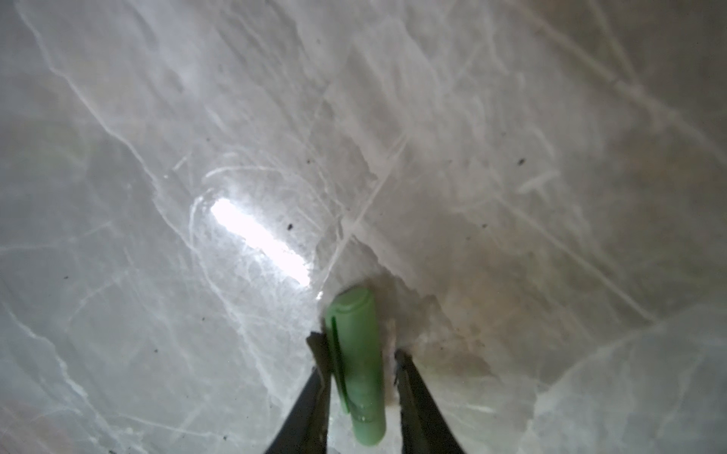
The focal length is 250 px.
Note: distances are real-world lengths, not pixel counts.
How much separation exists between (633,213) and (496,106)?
0.050 m

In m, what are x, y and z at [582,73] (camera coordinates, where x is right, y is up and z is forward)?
(0.053, 0.034, 0.061)

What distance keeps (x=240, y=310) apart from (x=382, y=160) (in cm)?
7.0

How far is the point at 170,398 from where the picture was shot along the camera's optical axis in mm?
110

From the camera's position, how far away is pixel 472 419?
0.104 meters

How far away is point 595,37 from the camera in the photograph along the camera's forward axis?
0.192 feet

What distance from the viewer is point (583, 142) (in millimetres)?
66

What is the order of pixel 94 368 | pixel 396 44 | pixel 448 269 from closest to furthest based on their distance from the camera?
1. pixel 396 44
2. pixel 448 269
3. pixel 94 368

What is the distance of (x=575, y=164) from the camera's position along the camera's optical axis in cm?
6.8

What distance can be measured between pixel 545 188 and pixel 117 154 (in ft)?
0.401

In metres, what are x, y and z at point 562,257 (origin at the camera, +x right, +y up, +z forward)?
(0.061, -0.009, 0.078)

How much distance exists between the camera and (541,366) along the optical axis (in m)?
0.093

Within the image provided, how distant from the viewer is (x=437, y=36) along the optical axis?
60mm

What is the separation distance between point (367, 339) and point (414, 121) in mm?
64

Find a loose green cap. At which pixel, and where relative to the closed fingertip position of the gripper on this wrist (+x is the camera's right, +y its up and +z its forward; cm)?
[356, 361], offset (-0.1, 0.8, -0.8)

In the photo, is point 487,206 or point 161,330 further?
point 161,330

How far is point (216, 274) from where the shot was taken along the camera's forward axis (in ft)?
0.284

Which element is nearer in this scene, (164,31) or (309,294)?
(164,31)
